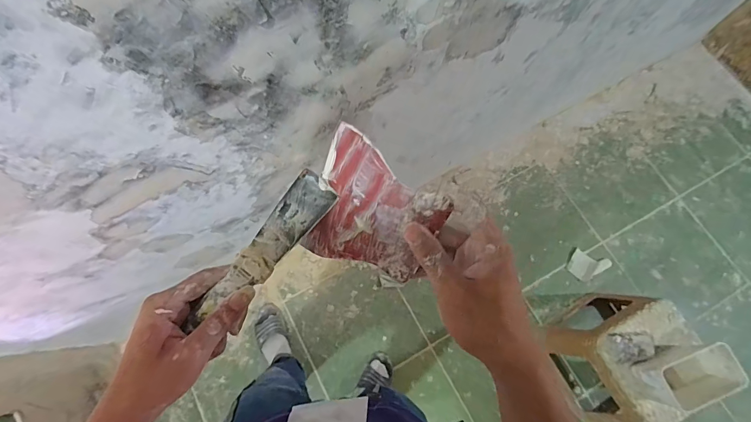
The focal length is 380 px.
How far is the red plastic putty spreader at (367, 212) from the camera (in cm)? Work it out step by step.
Opposite edges: (326, 160), (448, 218)
Actual size parallel to the image plane ~ 10.9 cm
Size in the image = sqrt((448 - 326)**2 + (218 - 160)**2) = 135 px
Distance from the camera = focal length * actual size / size in the image = 380 * 10.9 / 135 = 30.7 cm
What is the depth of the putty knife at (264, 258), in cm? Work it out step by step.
Opposite edges: (319, 175), (186, 334)
Actual size parallel to the image plane ~ 17.3 cm
Size in the image = sqrt((319 - 186)**2 + (334 - 175)**2) = 207 px
Distance from the camera = focal length * actual size / size in the image = 380 * 17.3 / 207 = 31.8 cm
